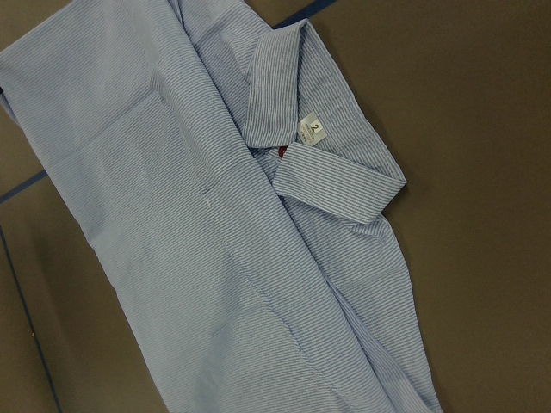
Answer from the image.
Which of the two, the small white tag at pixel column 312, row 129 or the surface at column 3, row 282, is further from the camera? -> The surface at column 3, row 282
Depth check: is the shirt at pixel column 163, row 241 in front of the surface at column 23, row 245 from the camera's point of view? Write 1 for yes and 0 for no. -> 1
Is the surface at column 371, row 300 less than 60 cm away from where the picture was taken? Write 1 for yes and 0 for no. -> 1
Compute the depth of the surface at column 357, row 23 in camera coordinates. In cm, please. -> Roughly 32.2 cm
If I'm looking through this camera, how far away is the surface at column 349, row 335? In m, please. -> Roughly 0.348 m
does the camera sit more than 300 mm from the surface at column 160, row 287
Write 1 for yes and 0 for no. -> 1
